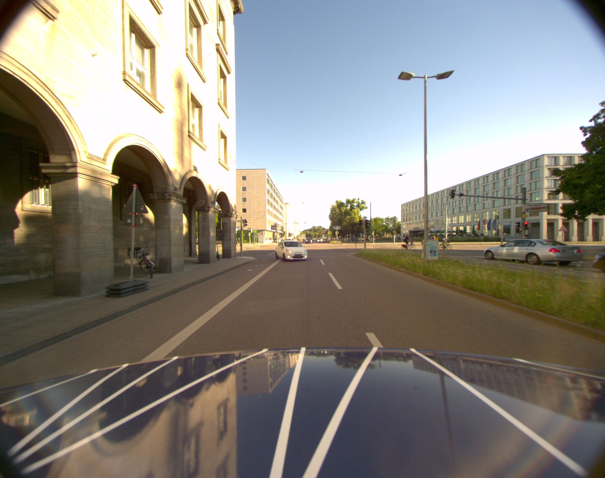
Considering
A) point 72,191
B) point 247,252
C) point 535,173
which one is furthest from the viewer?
point 535,173

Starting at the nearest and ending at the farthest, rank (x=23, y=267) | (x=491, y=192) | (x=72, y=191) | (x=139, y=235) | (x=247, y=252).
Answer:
(x=72, y=191) → (x=23, y=267) → (x=139, y=235) → (x=247, y=252) → (x=491, y=192)

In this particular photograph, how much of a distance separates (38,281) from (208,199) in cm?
733

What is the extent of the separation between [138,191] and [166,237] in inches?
202

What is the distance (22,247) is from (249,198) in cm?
6022

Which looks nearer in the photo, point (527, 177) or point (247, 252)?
point (247, 252)

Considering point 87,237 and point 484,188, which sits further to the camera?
point 484,188

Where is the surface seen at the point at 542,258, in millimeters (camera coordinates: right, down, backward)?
(12626, 919, -11221)

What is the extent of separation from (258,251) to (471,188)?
89.6 m

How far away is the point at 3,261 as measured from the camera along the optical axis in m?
6.44

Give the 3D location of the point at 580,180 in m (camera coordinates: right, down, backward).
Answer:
(23.51, -5.18, -18.05)

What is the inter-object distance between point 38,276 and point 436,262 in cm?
1504

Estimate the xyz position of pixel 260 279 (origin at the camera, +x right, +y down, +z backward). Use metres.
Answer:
(-1.81, 1.62, -9.00)

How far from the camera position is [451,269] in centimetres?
849

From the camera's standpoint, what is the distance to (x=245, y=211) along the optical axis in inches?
2726

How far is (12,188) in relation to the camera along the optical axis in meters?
6.64

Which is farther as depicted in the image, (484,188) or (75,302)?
(484,188)

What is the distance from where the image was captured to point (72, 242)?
17.3ft

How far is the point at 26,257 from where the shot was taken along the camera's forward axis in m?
6.99

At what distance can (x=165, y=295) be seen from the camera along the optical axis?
20.5 ft

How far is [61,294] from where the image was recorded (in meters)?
5.32

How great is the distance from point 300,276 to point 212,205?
296 inches

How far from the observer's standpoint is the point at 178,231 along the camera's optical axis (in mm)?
9535
